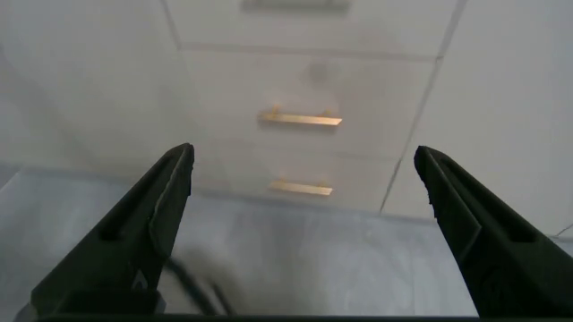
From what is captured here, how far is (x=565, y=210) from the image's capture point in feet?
2.096

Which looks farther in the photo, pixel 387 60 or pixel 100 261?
pixel 387 60

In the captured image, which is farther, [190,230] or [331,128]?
[190,230]

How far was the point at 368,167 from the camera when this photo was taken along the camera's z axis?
25.26 inches

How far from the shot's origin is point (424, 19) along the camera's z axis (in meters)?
0.370

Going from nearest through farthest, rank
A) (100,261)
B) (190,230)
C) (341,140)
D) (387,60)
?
1. (100,261)
2. (387,60)
3. (341,140)
4. (190,230)

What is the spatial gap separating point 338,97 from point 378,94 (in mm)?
65

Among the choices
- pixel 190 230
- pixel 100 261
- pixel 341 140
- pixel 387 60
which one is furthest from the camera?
pixel 190 230

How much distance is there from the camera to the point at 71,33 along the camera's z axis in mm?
500

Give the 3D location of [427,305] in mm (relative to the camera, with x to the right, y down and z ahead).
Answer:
(344, 352, 701)

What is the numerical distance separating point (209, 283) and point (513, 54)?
2.542 ft

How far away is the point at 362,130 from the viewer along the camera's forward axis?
0.551 metres

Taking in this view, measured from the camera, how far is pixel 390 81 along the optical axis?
1.491 ft

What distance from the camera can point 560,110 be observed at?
437mm

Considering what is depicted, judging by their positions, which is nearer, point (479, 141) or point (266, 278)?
point (479, 141)

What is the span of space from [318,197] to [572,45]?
1.846 ft

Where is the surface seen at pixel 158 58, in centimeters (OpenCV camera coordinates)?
(-22.0, -17.7, 50.8)

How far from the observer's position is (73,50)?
52.9 cm

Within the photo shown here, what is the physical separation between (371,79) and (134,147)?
61.7 cm

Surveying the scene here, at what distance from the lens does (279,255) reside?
78.7 cm

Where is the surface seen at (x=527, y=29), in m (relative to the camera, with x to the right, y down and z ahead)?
(0.298, -0.161, 0.355)

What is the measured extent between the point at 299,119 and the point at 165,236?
0.453 m

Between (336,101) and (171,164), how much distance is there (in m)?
0.427
